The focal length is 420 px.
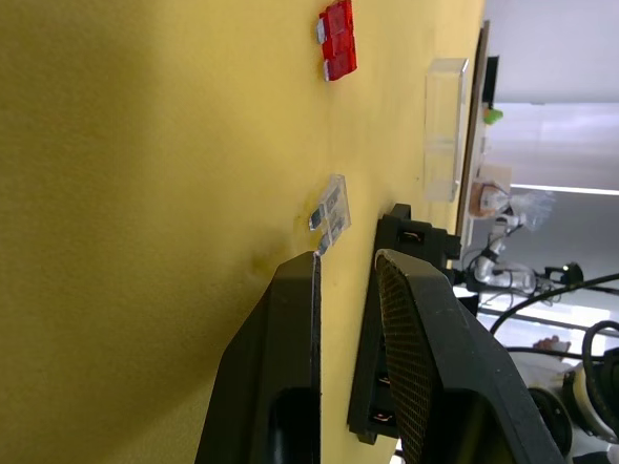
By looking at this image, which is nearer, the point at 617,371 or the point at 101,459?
the point at 101,459

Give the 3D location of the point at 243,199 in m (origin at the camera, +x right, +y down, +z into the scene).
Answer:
(-0.014, -0.007, 0.087)

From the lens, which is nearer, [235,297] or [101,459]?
[101,459]

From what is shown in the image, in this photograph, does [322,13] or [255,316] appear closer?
[255,316]

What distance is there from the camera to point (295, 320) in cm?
7.2

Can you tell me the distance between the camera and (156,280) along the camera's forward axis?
0.222ft

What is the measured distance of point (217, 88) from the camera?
0.244 ft

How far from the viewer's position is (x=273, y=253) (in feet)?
0.333

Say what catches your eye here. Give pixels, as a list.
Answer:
- clear cover (442,127)

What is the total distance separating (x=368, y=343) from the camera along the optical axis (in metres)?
0.194

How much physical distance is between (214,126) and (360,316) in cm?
13.9

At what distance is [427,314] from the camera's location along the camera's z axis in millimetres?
69

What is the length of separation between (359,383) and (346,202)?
98 millimetres

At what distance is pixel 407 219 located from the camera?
20.2cm

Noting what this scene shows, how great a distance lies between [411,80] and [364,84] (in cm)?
9.3

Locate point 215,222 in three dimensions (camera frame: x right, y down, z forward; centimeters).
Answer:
(-1.8, -0.2, 7.9)

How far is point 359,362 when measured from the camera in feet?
0.640

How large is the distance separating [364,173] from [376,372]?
93 millimetres
